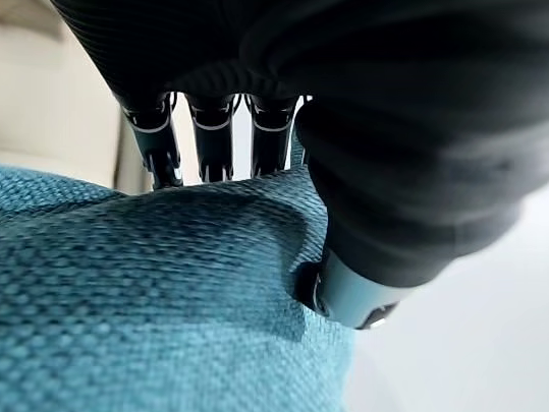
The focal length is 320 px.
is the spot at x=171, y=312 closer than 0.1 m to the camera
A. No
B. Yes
B.
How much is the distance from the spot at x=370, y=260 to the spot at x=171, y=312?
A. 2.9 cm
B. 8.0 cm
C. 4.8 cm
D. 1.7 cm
C.
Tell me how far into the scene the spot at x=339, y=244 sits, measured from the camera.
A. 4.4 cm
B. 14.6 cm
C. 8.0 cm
C.
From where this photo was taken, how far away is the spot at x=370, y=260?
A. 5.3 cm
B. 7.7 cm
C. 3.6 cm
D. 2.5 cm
B.
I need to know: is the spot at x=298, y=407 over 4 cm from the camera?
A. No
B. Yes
B.
